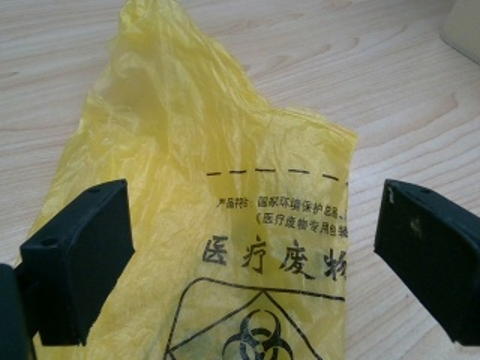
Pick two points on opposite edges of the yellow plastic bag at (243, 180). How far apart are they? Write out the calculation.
Physical span ≈ 15.3 cm
Edges: (53, 180), (347, 180)
Span in pixels = 347 − 53 = 294 px
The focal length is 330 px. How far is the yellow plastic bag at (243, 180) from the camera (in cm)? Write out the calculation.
Distance = focal length × physical span / span in pixels = 330 × 15.3 / 294 = 17.2 cm
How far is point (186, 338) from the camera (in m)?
0.136
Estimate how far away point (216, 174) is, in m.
0.176
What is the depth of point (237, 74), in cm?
20.4
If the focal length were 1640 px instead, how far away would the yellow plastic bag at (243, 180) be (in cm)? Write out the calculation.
Distance = focal length × physical span / span in pixels = 1640 × 15.3 / 294 = 85.3 cm
